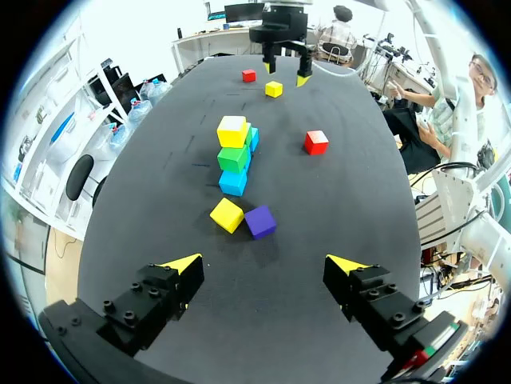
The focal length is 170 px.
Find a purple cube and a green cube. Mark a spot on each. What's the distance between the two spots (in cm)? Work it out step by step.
Purple cube: pixel (261, 223), depth ≈ 19.8 cm
Green cube: pixel (233, 159), depth ≈ 20.4 cm
Offset across the image ≈ 8.5 cm
Depth offset = 20.4 - 19.8 = 0.6 cm
Total distance = sqrt(offset across the image^2 + depth offset^2) = sqrt(8.5^2 + 0.6^2) = 8.5 cm
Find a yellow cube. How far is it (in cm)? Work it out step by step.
Position in the image: (227, 215)
Edges: (216, 206), (239, 223)
Size in the image = sqrt((239 - 216)^2 + (223 - 206)^2) = 29 px
Physical size ≈ 3.6 cm
Distance = focal length * physical size / size in the image = 170 * 3.6 / 29 = 21.1 cm
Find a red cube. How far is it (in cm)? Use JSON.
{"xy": [316, 142], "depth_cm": 25.5}
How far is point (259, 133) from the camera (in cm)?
30.6
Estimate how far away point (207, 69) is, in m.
0.494
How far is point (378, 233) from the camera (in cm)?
21.5
